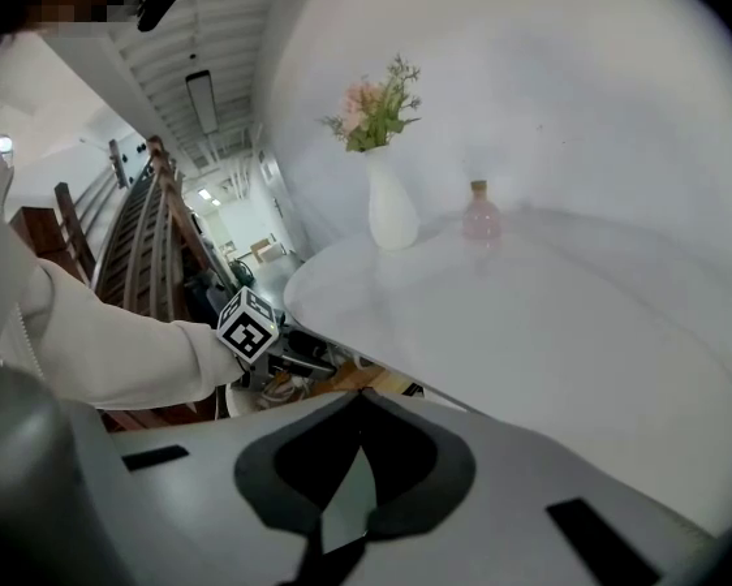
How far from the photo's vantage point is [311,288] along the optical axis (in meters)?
0.368

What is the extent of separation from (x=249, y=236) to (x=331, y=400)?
437.8 cm

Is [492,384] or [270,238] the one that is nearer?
[492,384]

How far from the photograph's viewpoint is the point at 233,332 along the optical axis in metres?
0.228

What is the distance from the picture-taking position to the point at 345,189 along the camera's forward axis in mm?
1174

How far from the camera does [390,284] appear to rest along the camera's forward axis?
29.8 cm

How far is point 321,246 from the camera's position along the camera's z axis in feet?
7.057

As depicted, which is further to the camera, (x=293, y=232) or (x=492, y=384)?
(x=293, y=232)

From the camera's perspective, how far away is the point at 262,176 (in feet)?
9.482

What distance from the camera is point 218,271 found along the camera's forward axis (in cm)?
200.0

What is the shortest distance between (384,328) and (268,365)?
17.8 centimetres

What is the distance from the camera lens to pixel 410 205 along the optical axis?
37.0cm

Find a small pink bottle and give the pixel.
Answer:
(477, 211)

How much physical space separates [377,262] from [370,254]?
0.179ft

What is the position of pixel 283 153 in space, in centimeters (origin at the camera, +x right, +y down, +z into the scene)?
(-85.4, -145.7, 169.7)

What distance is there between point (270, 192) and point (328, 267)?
3389 millimetres

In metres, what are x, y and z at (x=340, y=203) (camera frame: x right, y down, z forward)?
(-0.180, -0.637, 1.325)

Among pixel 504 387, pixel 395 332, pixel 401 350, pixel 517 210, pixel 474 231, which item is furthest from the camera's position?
pixel 517 210
